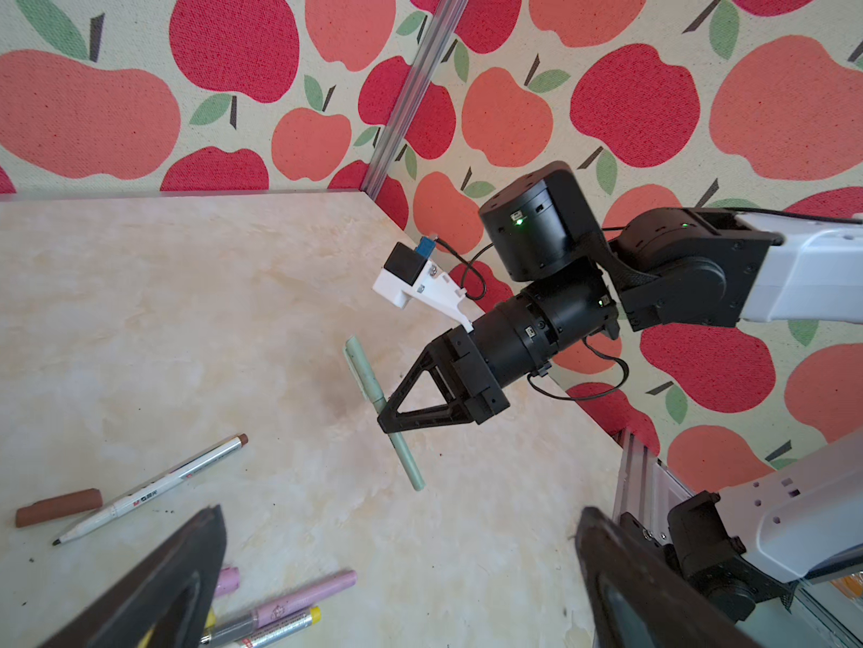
Question for the scene: gripper goes 10 cm ahead in its facing direction — is the lilac-pink pen near x=286, y=606 still beyond it? Format: JSON
Answer: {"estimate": false}
If I want the fingers aimed exactly at the lilac-pink pen near x=286, y=606, how do I shift them without going forward (centimeters)? Format: JSON Positive means right and up.
Answer: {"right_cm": -7.9, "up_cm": -20.3}
